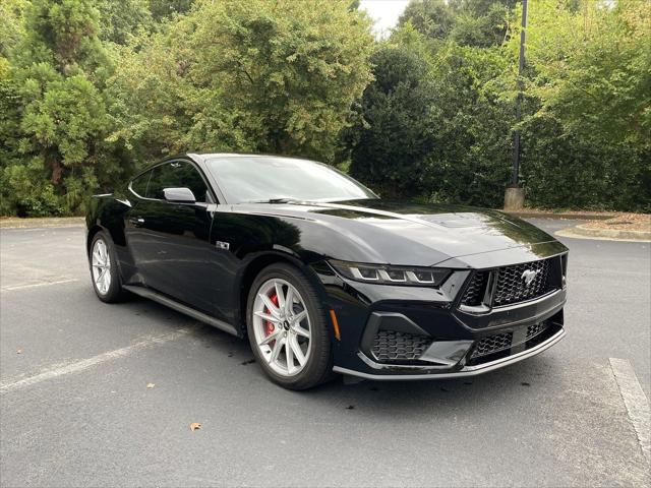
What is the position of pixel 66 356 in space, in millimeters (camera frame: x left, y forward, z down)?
(1927, 3801, 837)

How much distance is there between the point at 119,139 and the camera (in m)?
16.8

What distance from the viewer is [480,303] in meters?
2.77

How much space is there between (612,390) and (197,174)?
3.30 m

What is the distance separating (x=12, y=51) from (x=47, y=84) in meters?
2.24

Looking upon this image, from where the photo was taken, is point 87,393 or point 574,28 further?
point 574,28

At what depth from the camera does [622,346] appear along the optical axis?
398 centimetres

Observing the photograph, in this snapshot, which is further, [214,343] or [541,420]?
[214,343]

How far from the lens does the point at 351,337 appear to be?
2748mm

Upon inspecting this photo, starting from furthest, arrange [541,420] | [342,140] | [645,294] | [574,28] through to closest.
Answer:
1. [342,140]
2. [574,28]
3. [645,294]
4. [541,420]

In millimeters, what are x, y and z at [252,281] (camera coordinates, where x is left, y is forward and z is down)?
(484, 3396, 247)

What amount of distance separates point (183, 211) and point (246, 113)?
492 inches

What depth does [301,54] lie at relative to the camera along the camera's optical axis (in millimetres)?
14383

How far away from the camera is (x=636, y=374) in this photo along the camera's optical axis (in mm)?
3438

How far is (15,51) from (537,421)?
19.0 m

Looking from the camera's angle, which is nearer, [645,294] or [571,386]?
[571,386]

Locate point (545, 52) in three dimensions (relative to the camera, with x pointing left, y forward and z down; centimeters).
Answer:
(-624, 1448, -544)

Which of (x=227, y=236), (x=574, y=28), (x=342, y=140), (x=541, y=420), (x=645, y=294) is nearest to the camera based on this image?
(x=541, y=420)

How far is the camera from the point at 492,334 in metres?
2.76

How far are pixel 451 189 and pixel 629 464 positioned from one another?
57.7 feet

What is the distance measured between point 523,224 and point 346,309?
1702mm

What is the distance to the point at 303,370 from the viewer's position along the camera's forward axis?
3.01 m

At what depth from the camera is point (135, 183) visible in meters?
5.03
